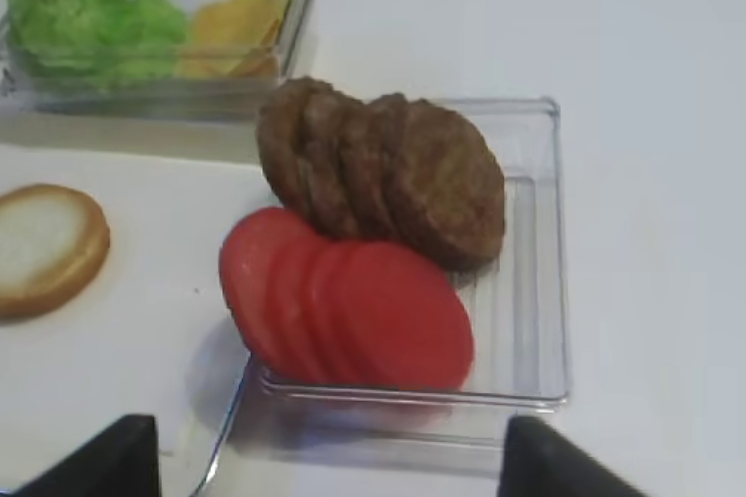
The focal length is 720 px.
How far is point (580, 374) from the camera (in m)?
0.35
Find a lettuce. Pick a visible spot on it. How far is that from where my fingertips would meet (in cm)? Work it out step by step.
Where the fingertips would meet: pixel (329, 468), depth ≈ 12.2 cm
Lettuce: pixel (98, 37), depth ≈ 49.3 cm
Ahead = object depth - fingertip depth = 49.3 - 12.2 = 37.1 cm
Right of the fingertips ≈ -15.7 cm
Down from the fingertips ≈ -21.6 cm
Straight-line distance = √(ahead² + right² + down²) = √(37.1² + (-15.7)² + (-21.6)²) = 45.7 cm
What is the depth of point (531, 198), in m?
0.42
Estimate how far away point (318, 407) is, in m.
0.33
